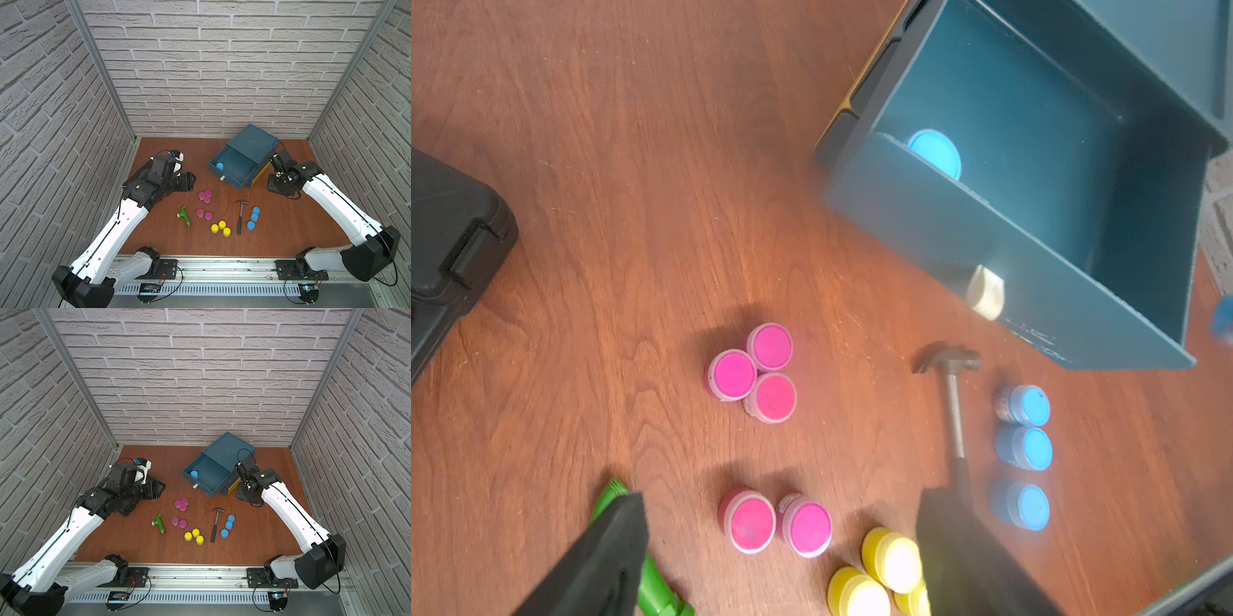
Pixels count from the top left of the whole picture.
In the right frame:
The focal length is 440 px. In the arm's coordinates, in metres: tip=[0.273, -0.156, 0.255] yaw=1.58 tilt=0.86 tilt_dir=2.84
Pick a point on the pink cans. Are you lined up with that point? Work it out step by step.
Pink cans: pixel (752, 373)
Where the gripper would land, going straight down: (673, 448)
Error right in the picture ≈ 0.047 m
Error up in the picture ≈ 0.047 m
Picture right, in the arm's axes = (cos(yaw), sin(yaw)) = (cos(1.58), sin(1.58)) = (-0.009, 1.000)
Picture up, in the arm's axes = (-sin(yaw), cos(yaw)) = (-1.000, -0.009)
Move = error right × picture right + error up × picture up = 0.047 × (-0.009, 1.000) + 0.047 × (-1.000, -0.009) = (-0.047, 0.047) m
New position = tip + move = (0.273, -0.156) + (-0.047, 0.047) = (0.226, -0.109) m
Length of the move = √((-0.047)² + 0.047²) = 0.066 m
Lined up (within 0.02 m)? 0.066 ≥ 0.02, so no
